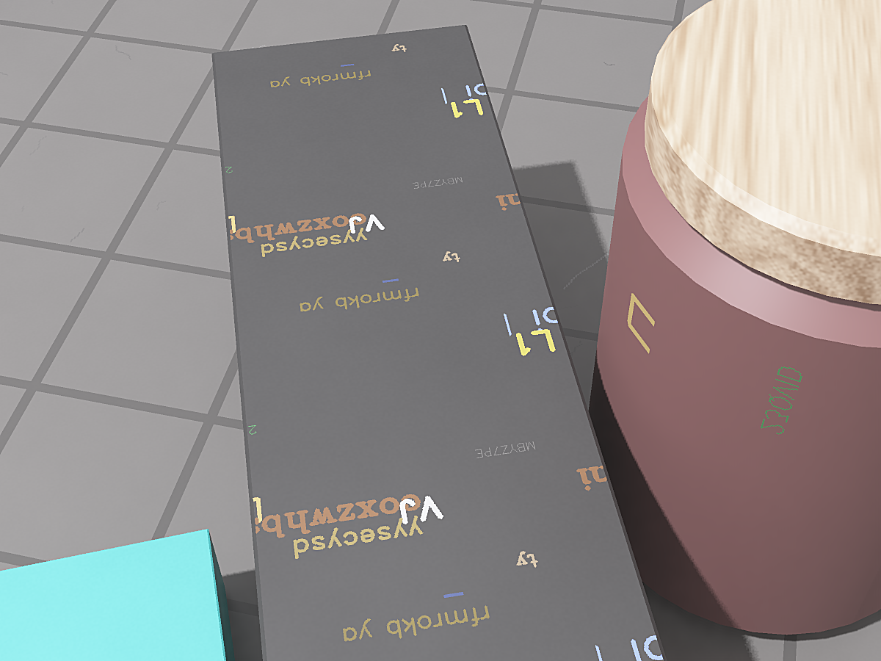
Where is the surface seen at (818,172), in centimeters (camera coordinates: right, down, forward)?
(6.4, -2.7, 21.2)

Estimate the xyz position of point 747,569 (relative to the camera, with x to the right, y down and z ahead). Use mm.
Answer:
(67, 52, 271)

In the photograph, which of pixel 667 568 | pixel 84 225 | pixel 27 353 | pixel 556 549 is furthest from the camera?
pixel 84 225

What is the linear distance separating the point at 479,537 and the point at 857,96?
0.106m

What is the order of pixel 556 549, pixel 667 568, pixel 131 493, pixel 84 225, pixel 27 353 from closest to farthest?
1. pixel 556 549
2. pixel 667 568
3. pixel 131 493
4. pixel 27 353
5. pixel 84 225

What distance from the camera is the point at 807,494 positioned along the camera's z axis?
0.246m

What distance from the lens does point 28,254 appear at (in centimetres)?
38.2

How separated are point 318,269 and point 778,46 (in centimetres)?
10.9

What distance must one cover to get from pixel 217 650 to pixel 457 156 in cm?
12.8

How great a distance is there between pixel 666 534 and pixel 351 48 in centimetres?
15.2

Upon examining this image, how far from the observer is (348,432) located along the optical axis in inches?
9.78

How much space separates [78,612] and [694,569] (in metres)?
0.136

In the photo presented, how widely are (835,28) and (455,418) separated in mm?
106

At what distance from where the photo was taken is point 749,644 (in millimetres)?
294

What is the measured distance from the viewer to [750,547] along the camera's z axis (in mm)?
265

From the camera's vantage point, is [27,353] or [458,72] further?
[27,353]

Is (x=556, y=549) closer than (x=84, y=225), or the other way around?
(x=556, y=549)

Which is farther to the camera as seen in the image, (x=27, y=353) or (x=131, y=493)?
(x=27, y=353)

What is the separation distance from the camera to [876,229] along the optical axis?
0.202 metres

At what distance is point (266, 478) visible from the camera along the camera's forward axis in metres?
0.241

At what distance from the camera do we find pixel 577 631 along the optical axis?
219mm

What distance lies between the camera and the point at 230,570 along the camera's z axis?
12.15 inches

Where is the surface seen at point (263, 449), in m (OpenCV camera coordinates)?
(-0.035, 0.024, 0.246)
